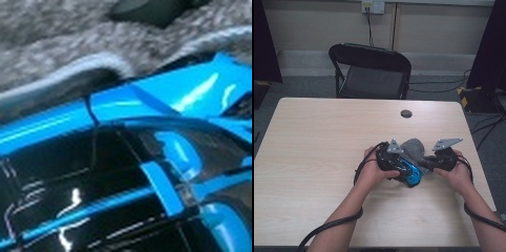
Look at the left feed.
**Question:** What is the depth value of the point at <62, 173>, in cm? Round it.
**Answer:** 10 centimetres.

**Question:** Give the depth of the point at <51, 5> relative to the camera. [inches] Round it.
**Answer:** 5 inches.

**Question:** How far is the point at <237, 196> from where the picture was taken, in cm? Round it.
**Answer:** 11 centimetres.

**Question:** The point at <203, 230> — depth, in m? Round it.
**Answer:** 0.10 metres.

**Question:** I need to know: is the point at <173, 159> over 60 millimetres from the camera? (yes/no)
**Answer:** Yes.

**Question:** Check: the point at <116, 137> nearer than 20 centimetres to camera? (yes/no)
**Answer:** Yes.

